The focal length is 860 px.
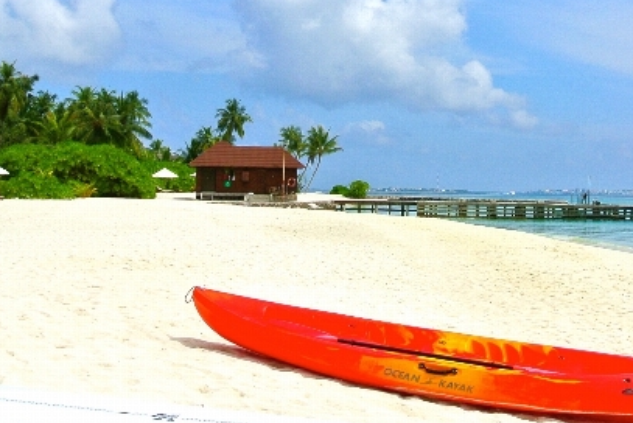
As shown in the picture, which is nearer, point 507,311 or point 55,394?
point 55,394

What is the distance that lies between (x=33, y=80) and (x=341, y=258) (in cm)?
4580

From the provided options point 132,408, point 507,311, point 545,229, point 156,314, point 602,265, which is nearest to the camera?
point 132,408

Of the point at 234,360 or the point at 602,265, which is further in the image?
the point at 602,265

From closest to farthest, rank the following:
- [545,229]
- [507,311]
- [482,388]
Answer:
[482,388] → [507,311] → [545,229]

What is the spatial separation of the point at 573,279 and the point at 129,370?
1091 cm

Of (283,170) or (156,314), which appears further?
(283,170)

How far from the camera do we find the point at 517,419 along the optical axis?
20.6 ft

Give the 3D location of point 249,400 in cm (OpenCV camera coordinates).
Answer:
(-44, 130, 605)

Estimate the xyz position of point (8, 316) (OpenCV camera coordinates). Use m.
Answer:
(-2.80, 0.95, 8.25)

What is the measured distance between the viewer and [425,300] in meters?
11.9

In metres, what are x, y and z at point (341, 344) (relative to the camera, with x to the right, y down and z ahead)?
(0.22, 1.09, 7.13)

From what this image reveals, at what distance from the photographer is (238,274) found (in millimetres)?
12547

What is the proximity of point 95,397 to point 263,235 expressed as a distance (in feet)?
48.9

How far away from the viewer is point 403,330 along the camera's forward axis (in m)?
7.04

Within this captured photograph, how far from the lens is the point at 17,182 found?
37.2 metres

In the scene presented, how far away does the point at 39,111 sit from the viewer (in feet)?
203

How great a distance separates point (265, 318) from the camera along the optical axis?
25.4 ft

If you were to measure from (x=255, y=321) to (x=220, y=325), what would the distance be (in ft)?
1.15

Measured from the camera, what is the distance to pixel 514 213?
57.0 meters

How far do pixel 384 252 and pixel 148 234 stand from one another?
506 cm

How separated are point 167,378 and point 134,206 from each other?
25.2 m

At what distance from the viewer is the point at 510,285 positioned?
1466 centimetres
